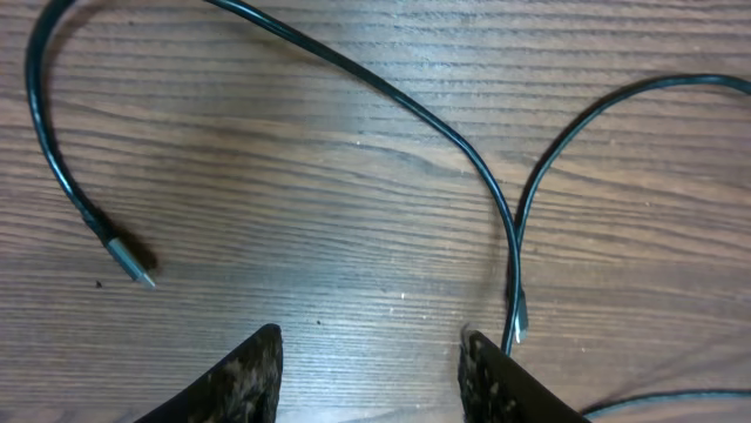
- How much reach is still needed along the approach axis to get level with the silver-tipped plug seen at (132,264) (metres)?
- About 0.076 m along the axis.
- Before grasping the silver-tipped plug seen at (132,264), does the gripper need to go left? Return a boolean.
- true
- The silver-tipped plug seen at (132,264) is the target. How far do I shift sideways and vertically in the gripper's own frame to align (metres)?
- Move 0.113 m left and 0.027 m down.
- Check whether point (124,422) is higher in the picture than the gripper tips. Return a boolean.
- False.
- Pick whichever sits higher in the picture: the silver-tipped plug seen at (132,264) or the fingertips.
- In the picture, the silver-tipped plug seen at (132,264) appears higher than the fingertips.
